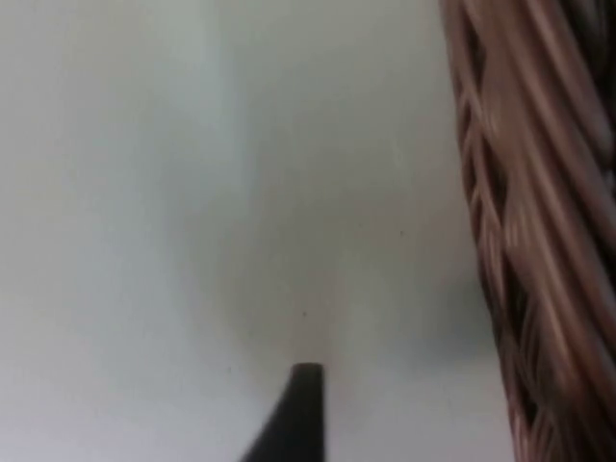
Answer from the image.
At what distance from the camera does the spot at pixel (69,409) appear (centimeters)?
12.0 centimetres.

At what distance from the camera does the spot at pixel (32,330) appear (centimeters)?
11.6 centimetres.

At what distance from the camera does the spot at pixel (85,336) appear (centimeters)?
11.8 centimetres.

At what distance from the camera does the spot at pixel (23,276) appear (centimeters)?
11.5 centimetres.

